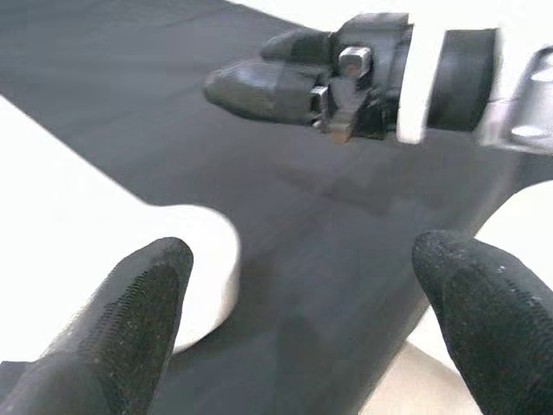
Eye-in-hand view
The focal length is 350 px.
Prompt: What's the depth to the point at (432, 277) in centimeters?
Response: 9.0 centimeters

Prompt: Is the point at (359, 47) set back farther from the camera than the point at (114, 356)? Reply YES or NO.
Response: YES

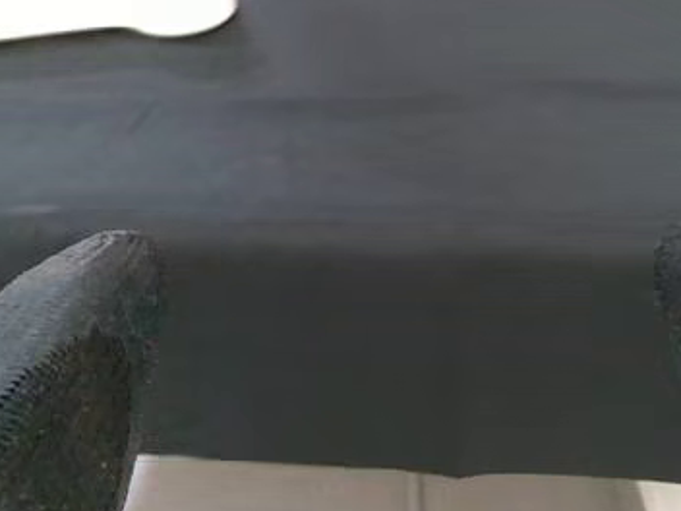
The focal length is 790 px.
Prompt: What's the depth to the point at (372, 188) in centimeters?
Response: 25.8 centimeters

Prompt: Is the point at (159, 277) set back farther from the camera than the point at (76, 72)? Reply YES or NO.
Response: NO

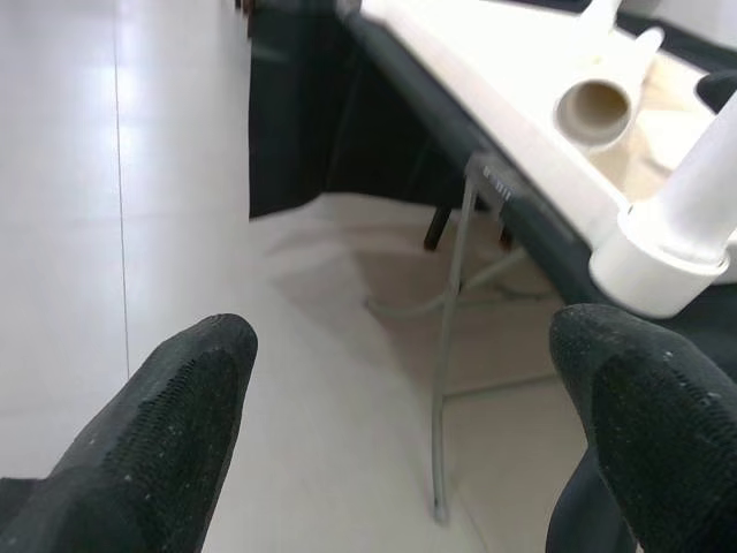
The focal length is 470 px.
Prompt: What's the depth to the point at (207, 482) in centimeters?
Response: 7.2 centimeters

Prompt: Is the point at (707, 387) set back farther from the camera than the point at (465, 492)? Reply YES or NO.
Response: NO

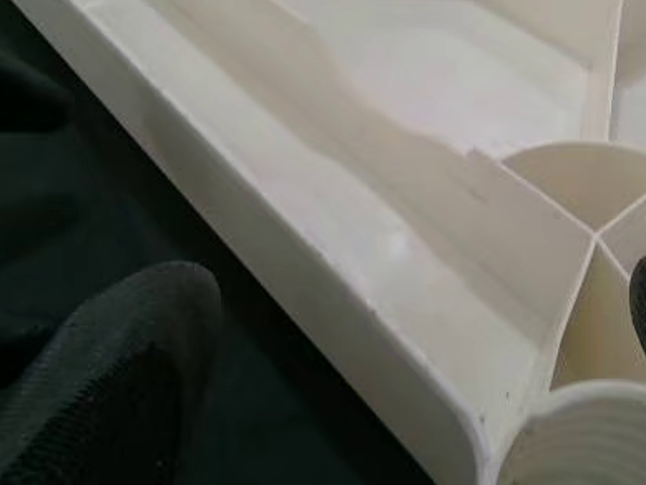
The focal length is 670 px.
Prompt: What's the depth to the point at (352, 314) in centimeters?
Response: 13.0 centimeters

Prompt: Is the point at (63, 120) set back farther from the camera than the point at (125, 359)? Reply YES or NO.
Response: YES

